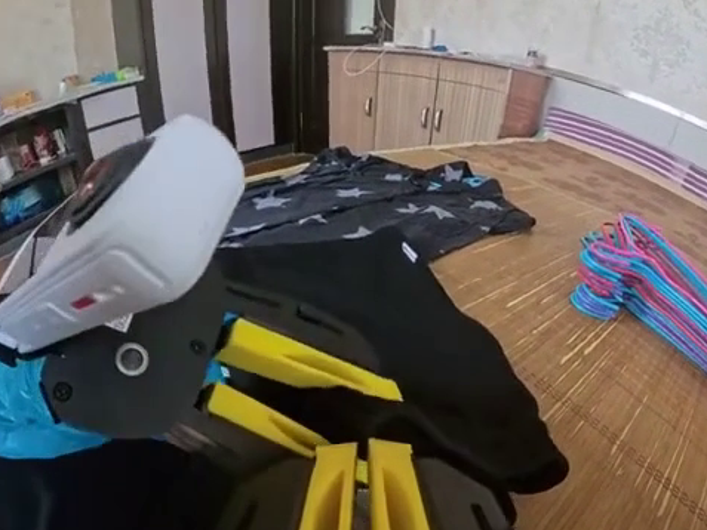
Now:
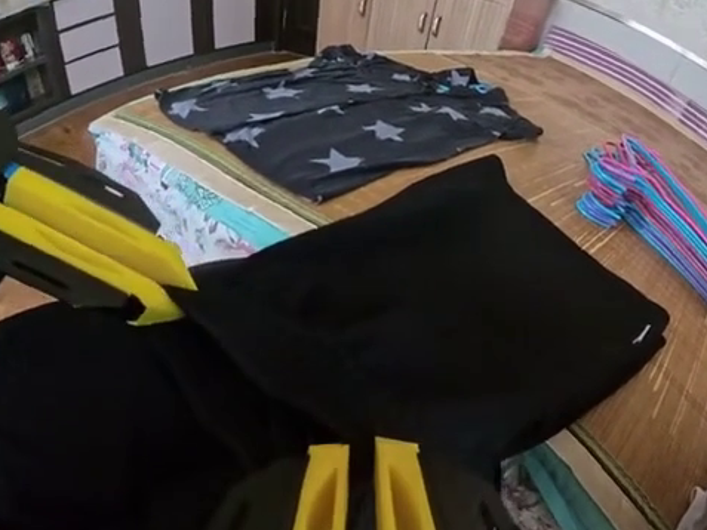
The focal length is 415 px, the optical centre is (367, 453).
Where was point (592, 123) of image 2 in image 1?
[593, 204]
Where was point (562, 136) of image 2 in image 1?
[559, 223]
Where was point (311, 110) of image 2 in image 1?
[293, 220]
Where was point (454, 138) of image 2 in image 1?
[438, 238]
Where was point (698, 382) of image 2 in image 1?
out of view
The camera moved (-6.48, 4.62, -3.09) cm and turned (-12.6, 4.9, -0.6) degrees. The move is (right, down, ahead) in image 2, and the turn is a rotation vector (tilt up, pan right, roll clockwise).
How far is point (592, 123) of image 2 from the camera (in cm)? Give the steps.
Same point in image 1: (593, 204)
Lens distortion: too large to triangulate
Estimated depth ≈ 71.3 cm
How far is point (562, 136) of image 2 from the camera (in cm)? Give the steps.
Same point in image 1: (559, 223)
Lens distortion: too large to triangulate
Estimated depth ≈ 60.4 cm
